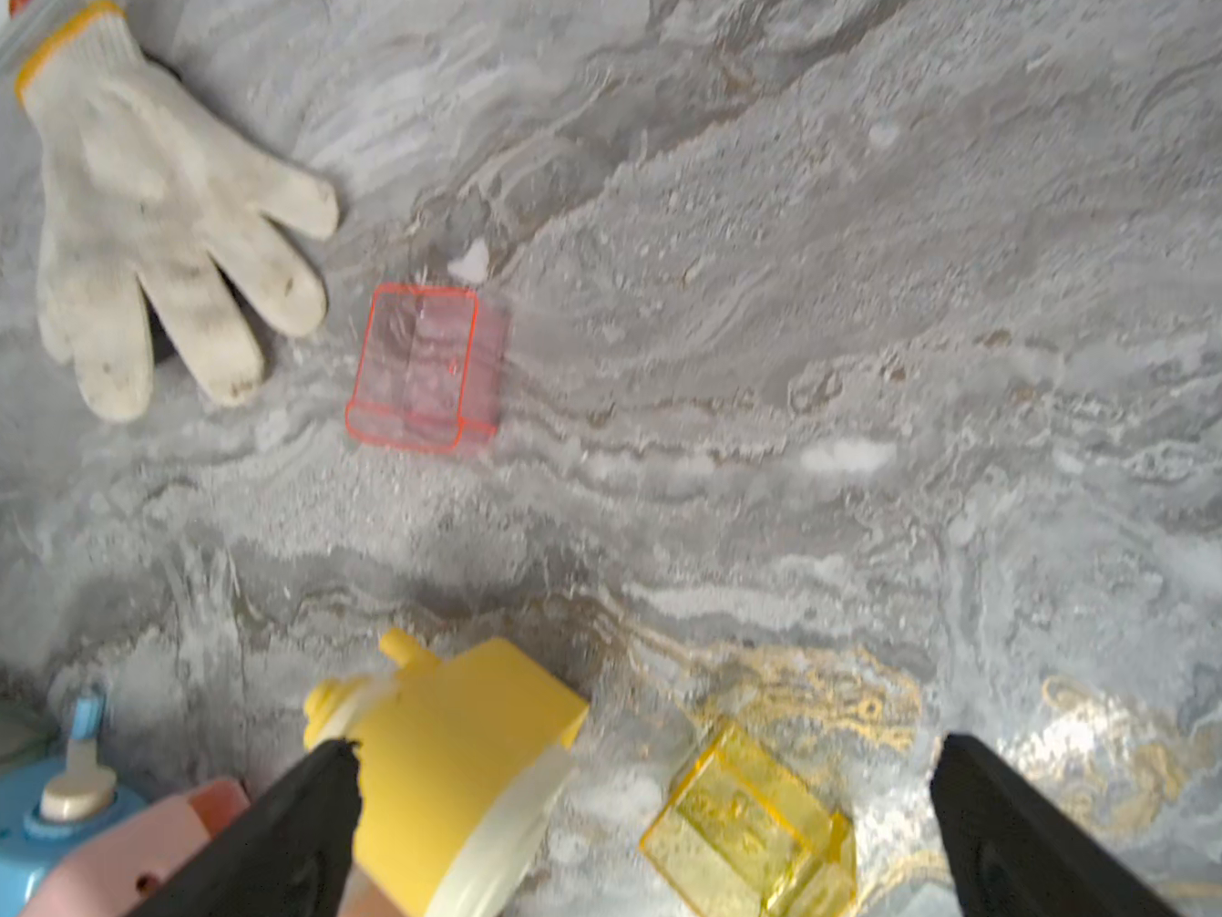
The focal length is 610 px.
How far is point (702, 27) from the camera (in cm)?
25.6
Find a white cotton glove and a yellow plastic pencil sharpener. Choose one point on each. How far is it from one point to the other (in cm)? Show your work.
White cotton glove: at (167, 221), depth ≈ 30.0 cm
Yellow plastic pencil sharpener: at (457, 771), depth ≈ 18.5 cm
Gap in the image plane ≈ 26.1 cm
Depth gap = 30.0 - 18.5 = 11.5 cm
Total distance = sqrt(gap in the image plane^2 + depth gap^2) = sqrt(26.1^2 + 11.5^2) = 28.5 cm
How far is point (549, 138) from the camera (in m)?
0.273
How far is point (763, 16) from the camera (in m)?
0.249
